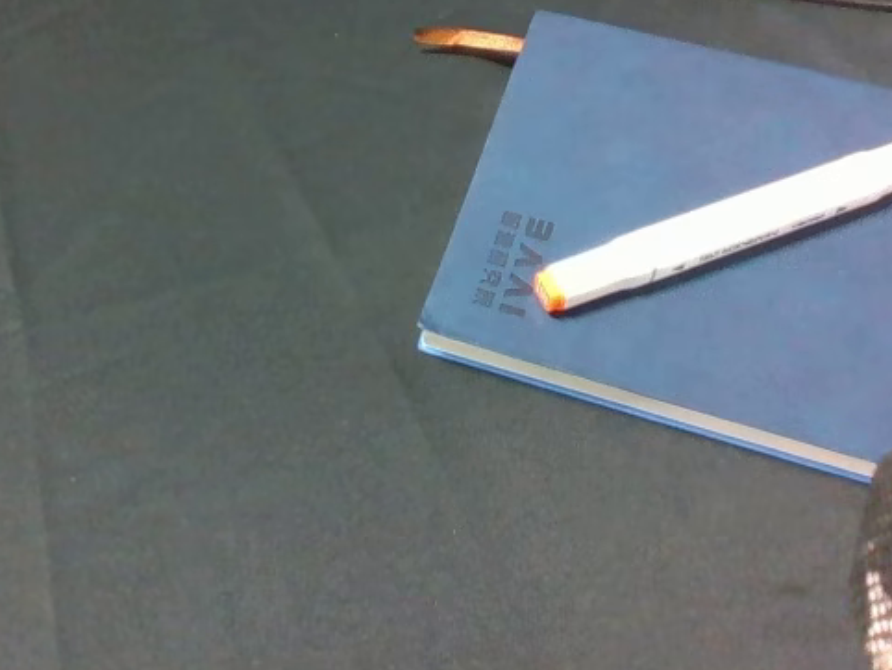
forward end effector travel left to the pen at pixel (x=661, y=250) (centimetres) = 25.0
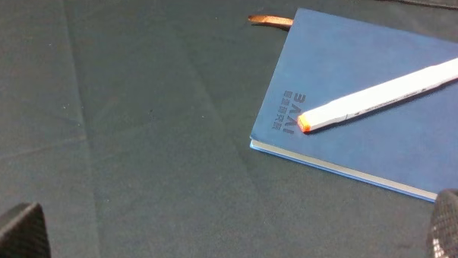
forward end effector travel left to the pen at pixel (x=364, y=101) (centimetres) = 25.3
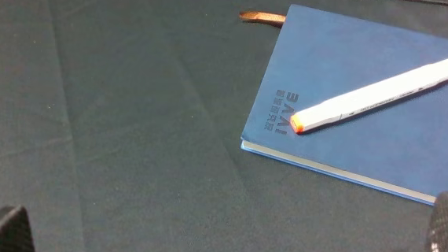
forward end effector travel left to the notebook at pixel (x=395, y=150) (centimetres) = 23.0
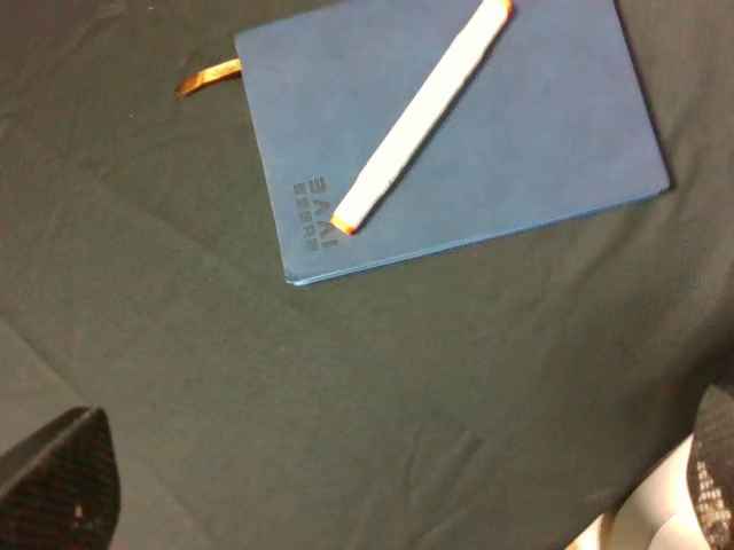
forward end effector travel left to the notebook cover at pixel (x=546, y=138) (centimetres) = 28.4
